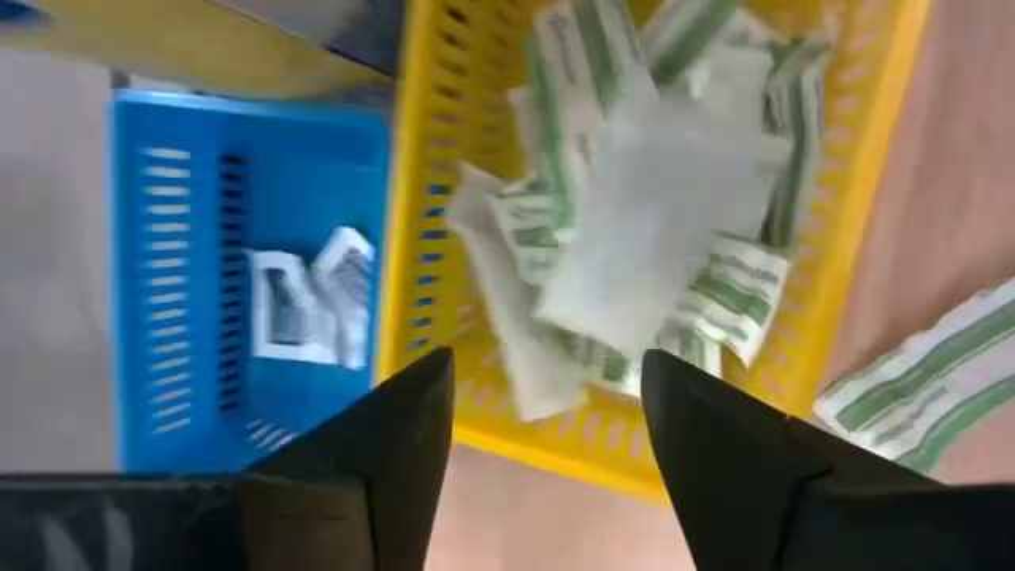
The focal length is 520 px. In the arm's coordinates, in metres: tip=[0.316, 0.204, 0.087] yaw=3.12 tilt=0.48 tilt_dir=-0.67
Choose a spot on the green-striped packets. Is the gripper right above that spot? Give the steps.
Green-striped packets: pixel (636, 206)
Spot straight below the gripper: (604, 344)
Error right in the picture ≈ 0.012 m
Error up in the picture ≈ 0.037 m
Picture right, in the arm's axes = (cos(yaw), sin(yaw)) = (cos(3.12), sin(3.12)) = (-1.000, 0.022)
Picture up, in the arm's axes = (-sin(yaw), cos(yaw)) = (-0.022, -1.000)
Move = error right × picture right + error up × picture up = 0.012 × (-1.000, 0.022) + 0.037 × (-0.022, -1.000) = (-0.013, -0.037) m
Target = tip + move = (0.316, 0.204) + (-0.013, -0.037) = (0.303, 0.167) m
Distance to move = √((-0.013)² + (-0.037)²) = 0.039 m
Lined up (within 0.02 m)? 0.039 ≥ 0.02, so no
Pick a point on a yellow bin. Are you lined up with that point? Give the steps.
Yellow bin: pixel (865, 175)
Spot straight below the gripper: (604, 344)
Error right in the picture ≈ 0.058 m
Error up in the picture ≈ 0.042 m
Picture right, in the arm's axes = (cos(yaw), sin(yaw)) = (cos(3.12), sin(3.12)) = (-1.000, 0.022)
Picture up, in the arm's axes = (-sin(yaw), cos(yaw)) = (-0.022, -1.000)
Move = error right × picture right + error up × picture up = 0.058 × (-1.000, 0.022) + 0.042 × (-0.022, -1.000) = (-0.059, -0.041) m
Target = tip + move = (0.316, 0.204) + (-0.059, -0.041) = (0.257, 0.163) m
Distance to move = √((-0.059)² + (-0.041)²) = 0.072 m
Lined up (within 0.02 m)? 0.072 ≥ 0.02, so no
